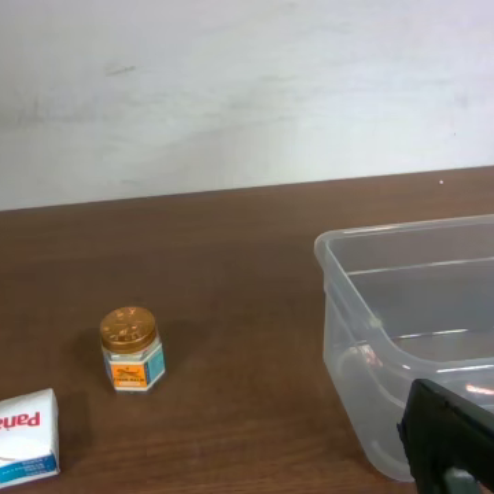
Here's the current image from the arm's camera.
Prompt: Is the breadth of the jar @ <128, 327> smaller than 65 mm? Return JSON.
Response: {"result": true}

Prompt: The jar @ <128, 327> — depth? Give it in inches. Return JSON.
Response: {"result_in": 11.8}

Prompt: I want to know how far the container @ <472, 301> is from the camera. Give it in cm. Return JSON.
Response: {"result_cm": 32.4}

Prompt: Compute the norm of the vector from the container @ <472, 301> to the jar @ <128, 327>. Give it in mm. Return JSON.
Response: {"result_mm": 250}

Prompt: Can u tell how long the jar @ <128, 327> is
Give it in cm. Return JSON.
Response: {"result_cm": 5.9}

